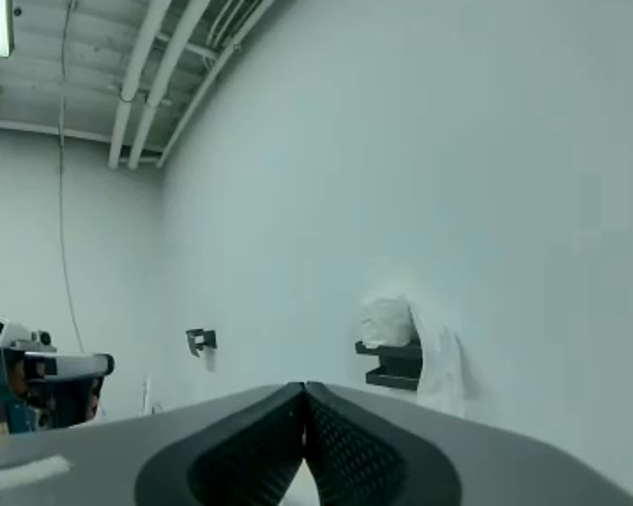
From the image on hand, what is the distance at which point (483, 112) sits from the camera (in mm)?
434

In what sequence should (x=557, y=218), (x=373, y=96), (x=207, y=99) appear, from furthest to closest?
(x=207, y=99) → (x=373, y=96) → (x=557, y=218)

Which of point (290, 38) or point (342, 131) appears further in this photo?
point (290, 38)

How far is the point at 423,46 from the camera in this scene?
0.517 metres

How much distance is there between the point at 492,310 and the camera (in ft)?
1.393

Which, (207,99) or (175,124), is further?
(175,124)

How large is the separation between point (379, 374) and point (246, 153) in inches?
38.30

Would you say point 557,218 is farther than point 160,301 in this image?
No

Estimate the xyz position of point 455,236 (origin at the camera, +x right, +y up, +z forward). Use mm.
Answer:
(267, 33, 481)

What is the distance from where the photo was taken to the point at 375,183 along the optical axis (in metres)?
0.617

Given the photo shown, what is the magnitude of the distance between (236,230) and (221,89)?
2.982 ft

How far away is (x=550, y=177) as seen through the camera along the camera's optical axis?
0.356 metres

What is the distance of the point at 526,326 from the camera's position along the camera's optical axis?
38.0 centimetres

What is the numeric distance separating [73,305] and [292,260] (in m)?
1.992

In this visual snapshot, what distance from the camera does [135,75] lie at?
116.8cm

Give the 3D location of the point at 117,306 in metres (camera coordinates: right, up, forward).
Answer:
(-1.591, -0.430, 1.833)

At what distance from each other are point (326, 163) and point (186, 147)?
1488mm

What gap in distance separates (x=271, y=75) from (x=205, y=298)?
111.7 cm

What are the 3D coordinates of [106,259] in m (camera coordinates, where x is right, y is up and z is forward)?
(-1.710, -0.049, 1.861)

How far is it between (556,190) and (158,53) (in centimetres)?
197.9

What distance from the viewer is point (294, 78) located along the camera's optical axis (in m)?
0.862

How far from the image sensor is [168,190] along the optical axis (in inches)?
80.84

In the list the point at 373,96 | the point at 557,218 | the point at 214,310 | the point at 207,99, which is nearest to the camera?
the point at 557,218
